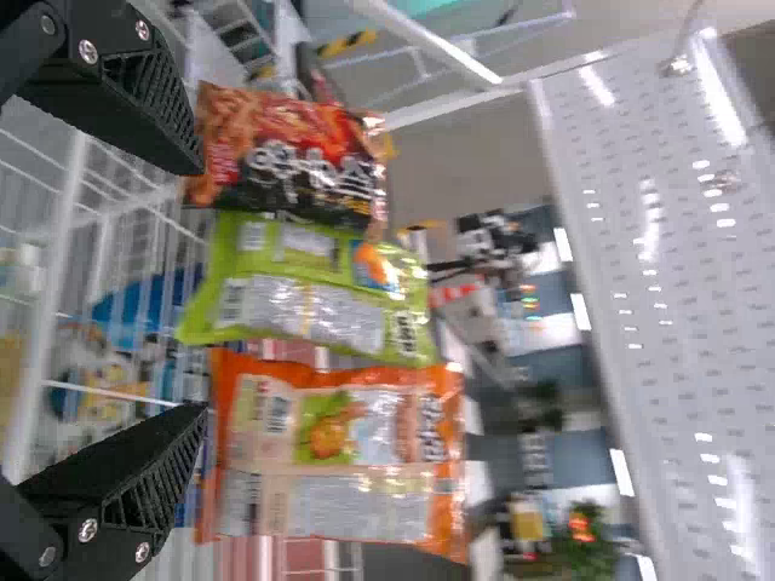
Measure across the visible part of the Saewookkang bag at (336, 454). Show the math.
Actual size ≈ 21.1 cm
Edge pixels: (217, 445), (462, 464)
Size in pixels = √((462 - 217)² + (464 - 445)²) = 246 px
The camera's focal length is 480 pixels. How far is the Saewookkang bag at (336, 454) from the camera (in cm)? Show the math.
Depth = focal length × actual size / size in pixels = 480 × 21.1 / 246 = 41.2 cm
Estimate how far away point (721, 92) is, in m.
0.466
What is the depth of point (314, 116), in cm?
51.0
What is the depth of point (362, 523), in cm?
38.8
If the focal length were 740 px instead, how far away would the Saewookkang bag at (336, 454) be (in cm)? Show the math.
Depth = focal length × actual size / size in pixels = 740 × 21.1 / 246 = 63.5 cm
